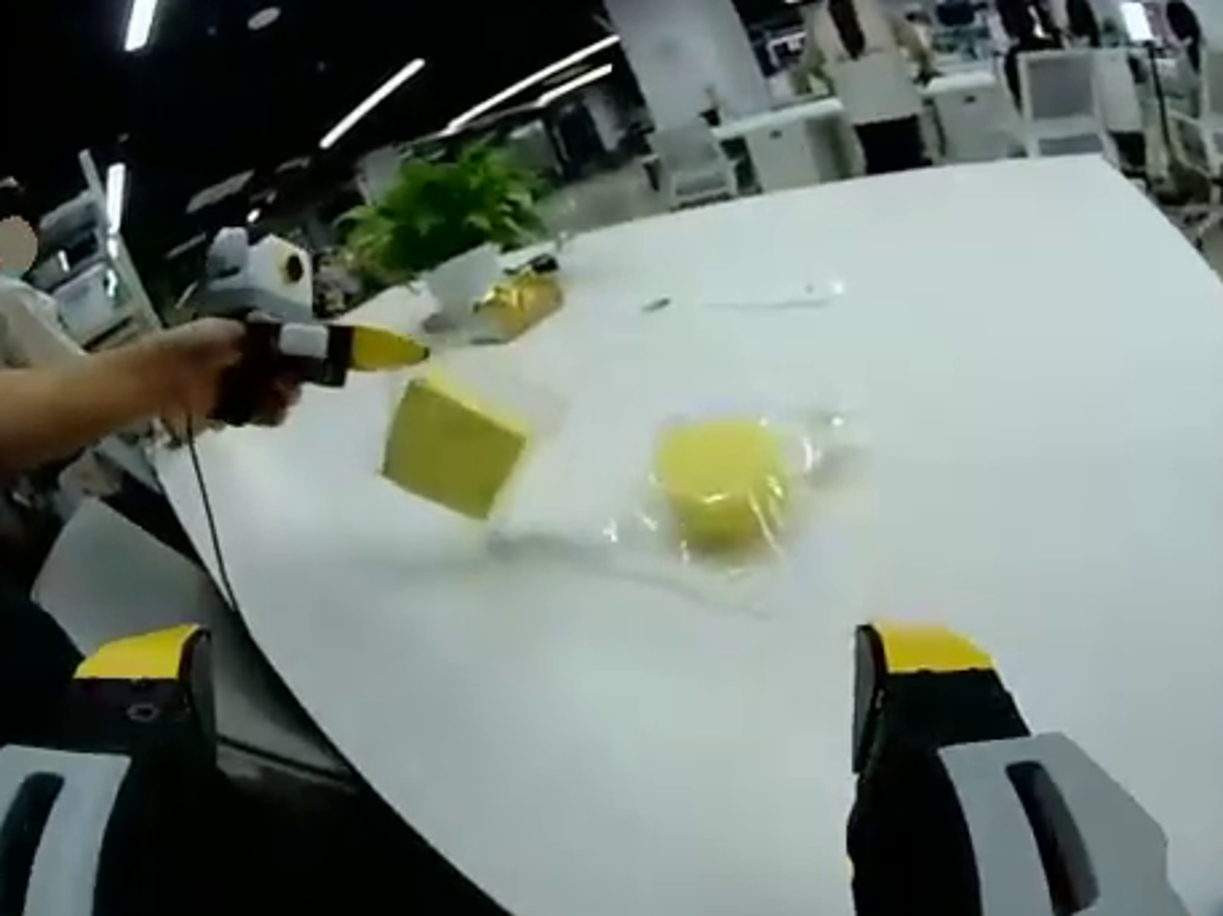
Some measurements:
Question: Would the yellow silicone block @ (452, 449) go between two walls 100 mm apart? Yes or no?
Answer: yes

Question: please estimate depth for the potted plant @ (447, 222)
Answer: 948 mm

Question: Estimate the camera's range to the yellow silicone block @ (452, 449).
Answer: 353 mm

